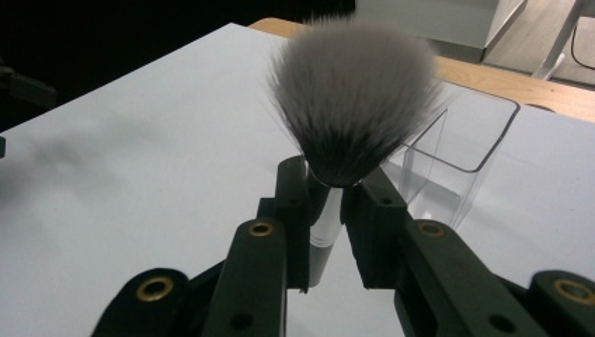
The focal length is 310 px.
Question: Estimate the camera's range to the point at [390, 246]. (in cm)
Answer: That's 7.8 cm.

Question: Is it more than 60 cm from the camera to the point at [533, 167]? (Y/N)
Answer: N

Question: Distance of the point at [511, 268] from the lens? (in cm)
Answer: I'd say 21.9 cm.

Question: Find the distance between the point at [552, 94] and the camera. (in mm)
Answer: 378 mm or so.

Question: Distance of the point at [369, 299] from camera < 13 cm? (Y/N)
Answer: N

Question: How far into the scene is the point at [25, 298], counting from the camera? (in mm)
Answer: The point at [25, 298] sits about 254 mm away.

